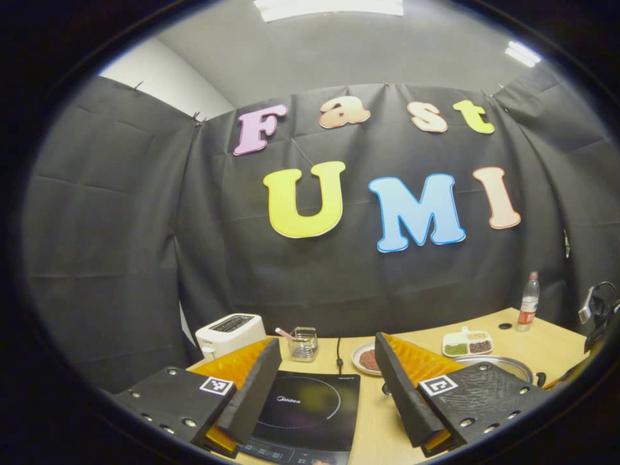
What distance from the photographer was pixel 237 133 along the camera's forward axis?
3.135 ft

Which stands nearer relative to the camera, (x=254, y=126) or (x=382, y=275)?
(x=382, y=275)

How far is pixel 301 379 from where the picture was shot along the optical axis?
37.5 cm

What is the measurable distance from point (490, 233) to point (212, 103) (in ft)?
8.075

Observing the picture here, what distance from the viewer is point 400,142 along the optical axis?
2.509ft

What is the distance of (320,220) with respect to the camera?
2.602 feet

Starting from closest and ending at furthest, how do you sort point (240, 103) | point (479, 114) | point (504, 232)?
point (504, 232)
point (479, 114)
point (240, 103)

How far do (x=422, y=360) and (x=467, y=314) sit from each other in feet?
2.695

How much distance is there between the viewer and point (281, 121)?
2.981ft

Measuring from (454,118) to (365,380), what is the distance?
4.315 ft

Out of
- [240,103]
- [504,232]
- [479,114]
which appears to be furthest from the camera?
[240,103]

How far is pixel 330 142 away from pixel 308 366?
98.3 centimetres

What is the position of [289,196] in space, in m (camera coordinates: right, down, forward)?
(-0.085, -0.169, 0.830)

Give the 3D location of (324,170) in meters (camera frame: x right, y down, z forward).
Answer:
(0.056, -0.289, 0.815)

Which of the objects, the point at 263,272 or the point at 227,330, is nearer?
the point at 227,330

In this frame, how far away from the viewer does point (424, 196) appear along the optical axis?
71.1cm

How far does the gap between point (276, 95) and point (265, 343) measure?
2519 millimetres

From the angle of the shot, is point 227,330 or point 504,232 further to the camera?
point 504,232

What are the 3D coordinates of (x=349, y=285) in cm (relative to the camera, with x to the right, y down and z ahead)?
(14.5, 22.8, 74.3)

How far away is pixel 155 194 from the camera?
0.792 meters

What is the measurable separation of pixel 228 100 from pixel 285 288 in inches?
94.73

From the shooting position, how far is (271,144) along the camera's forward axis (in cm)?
89.3

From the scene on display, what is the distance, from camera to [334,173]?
2.644ft
